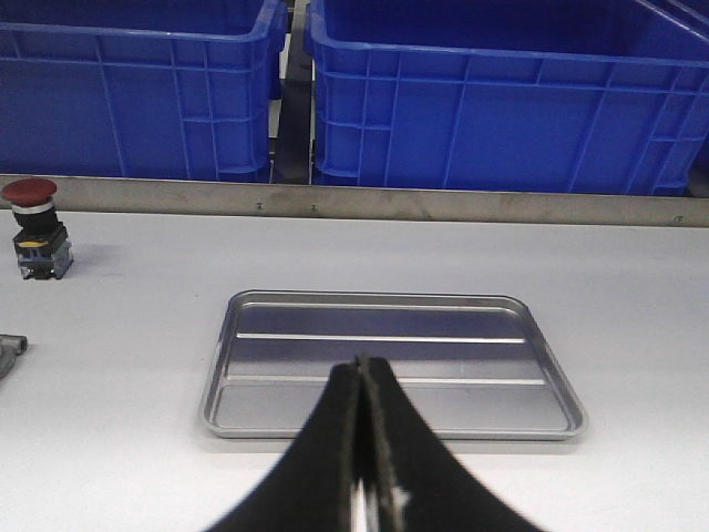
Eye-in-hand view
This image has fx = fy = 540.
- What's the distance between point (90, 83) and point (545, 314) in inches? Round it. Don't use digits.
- Eighteen inches
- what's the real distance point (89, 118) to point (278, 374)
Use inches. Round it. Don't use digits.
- Thirteen inches
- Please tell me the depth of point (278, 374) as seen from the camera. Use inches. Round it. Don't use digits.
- Fifteen inches
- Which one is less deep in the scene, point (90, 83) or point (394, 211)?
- Point (90, 83)
